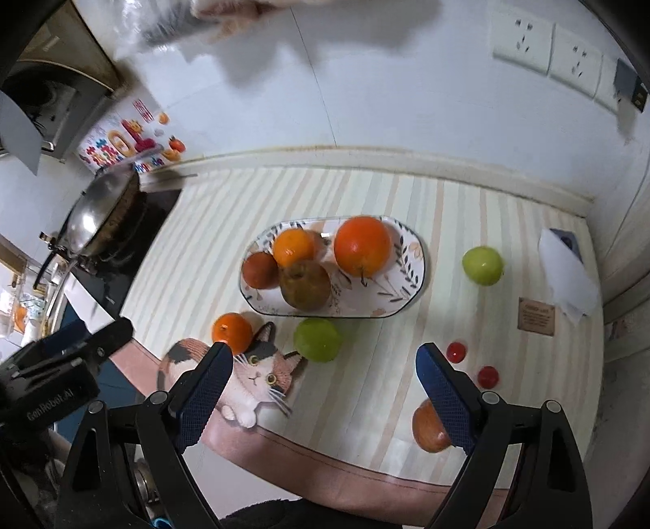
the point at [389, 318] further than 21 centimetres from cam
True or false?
True.
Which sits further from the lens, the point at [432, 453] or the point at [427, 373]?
The point at [432, 453].
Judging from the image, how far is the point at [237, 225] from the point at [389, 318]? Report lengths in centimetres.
33.7 centimetres.
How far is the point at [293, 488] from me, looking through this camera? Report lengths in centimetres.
24.6 centimetres.
